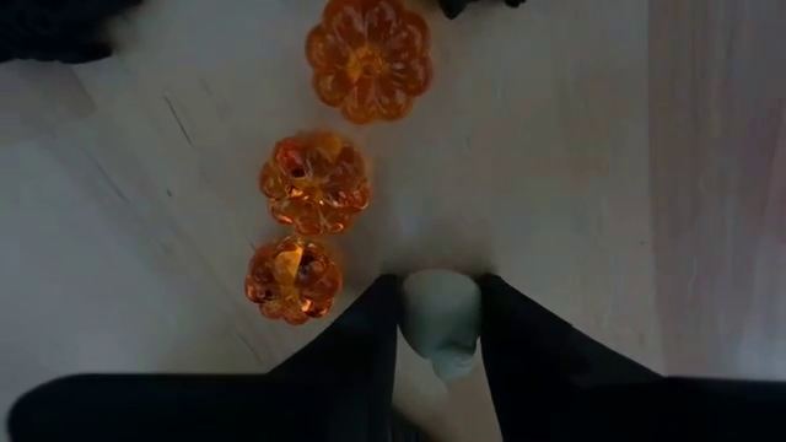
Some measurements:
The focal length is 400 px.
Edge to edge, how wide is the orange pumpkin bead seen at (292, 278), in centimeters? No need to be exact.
2 cm
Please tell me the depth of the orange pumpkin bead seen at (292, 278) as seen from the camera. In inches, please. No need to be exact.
4 in
